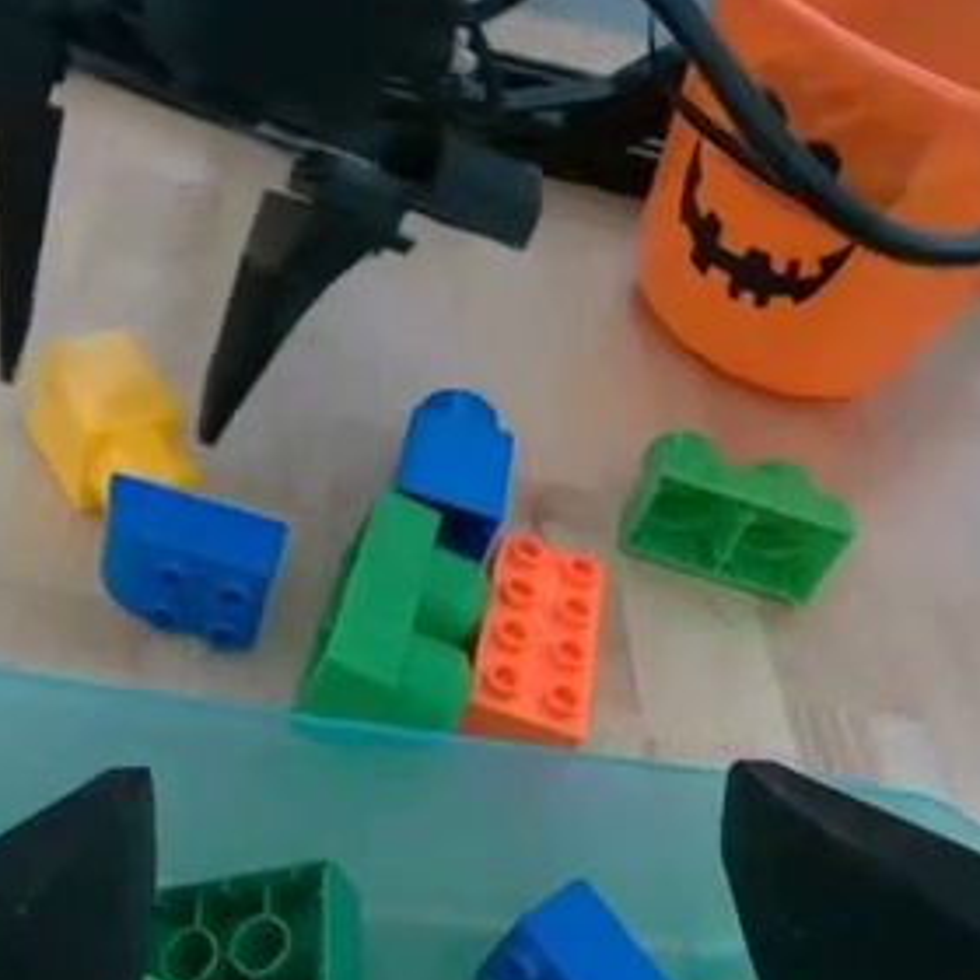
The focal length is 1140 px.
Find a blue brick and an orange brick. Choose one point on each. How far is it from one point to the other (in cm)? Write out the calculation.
Blue brick: pixel (572, 974), depth ≈ 23.1 cm
Orange brick: pixel (547, 586), depth ≈ 31.7 cm
Difference in the image plane ≈ 8.2 cm
Depth difference = 31.7 - 23.1 = 8.6 cm
Straight-line distance = sqrt(difference in the image plane^2 + depth difference^2) = sqrt(8.2^2 + 8.6^2) = 11.9 cm
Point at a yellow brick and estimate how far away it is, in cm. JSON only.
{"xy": [103, 418], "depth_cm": 31.1}
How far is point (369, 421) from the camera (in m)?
0.377
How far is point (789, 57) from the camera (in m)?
0.337
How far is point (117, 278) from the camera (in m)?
0.397
